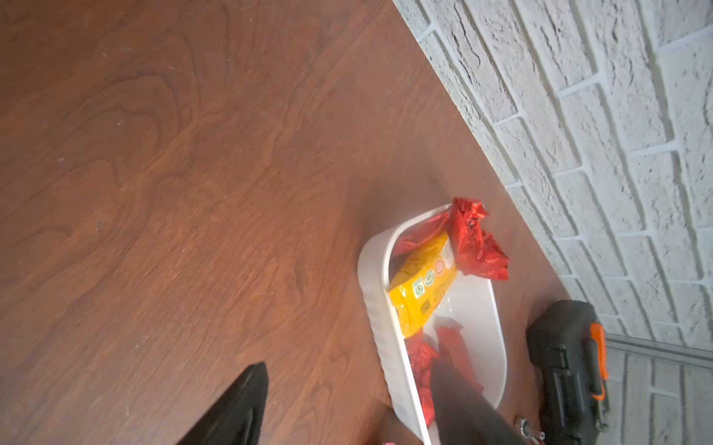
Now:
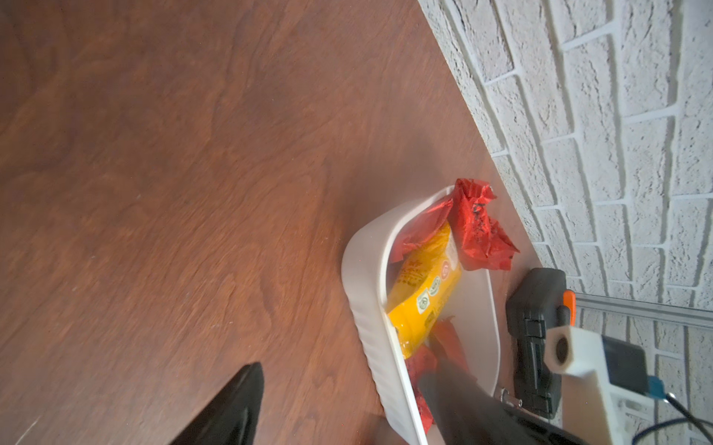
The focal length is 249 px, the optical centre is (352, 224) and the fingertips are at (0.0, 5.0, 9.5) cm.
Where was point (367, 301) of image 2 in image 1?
[375, 289]
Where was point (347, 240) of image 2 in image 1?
[363, 245]
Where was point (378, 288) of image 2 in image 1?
[382, 275]
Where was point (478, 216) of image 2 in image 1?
[472, 228]
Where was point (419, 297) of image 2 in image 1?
[415, 284]
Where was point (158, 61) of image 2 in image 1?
[244, 114]
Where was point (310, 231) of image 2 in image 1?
[334, 234]
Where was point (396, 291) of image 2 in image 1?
[397, 278]
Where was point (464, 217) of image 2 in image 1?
[459, 227]
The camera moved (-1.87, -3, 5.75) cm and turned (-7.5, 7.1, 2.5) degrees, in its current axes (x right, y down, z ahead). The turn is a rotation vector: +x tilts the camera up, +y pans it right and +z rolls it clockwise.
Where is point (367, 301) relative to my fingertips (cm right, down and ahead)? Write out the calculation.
In image 1: (375, 289)
Lens distortion: small
With the camera's turn undone = (375, 289) rotated by (7.5, -7.1, -2.5) degrees = (346, 255)
Disparity in y = 255 - 301 = -46 px
Pixels from centre = 255 - 224 = 31 px
Depth = (focal length * move down - pixels from centre * move ahead) / disparity = (249 * (-3) - 31 * 5.75) / (-46) = (-747 - 178.25) / (-46) = -925.25 / (-46) = 20.1 cm
Right of the camera: about 1.2 cm
Down from the camera: about 5.8 cm
From the fingertips = (right, down, depth) - fingertips = (1.2, 5.8, 20.1) - (0.0, 5.0, 9.5) = (1.2, 0.8, 10.6) cm
Between the fingers? no
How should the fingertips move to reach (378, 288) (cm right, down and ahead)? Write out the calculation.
In image 1: (382, 275)
Lens distortion: small
With the camera's turn undone = (382, 275) rotated by (7.5, -7.1, -2.5) degrees = (352, 241)
Disparity in y = 241 - 288 = -47 px
Pixels from centre = 241 - 224 = 17 px
Depth = (focal length * move down - pixels from centre * move ahead) / disparity = (249 * (-3) - 17 * 5.75) / (-47) = (-747 - 97.75) / (-47) = -844.75 / (-47) = 18.0 cm
Right of the camera: about 1.8 cm
Down from the camera: about 4.3 cm
From the fingertips = (right, down, depth) - fingertips = (1.8, 4.3, 18.0) - (0.0, 5.0, 9.5) = (1.8, -0.7, 8.5) cm
Between the fingers? no
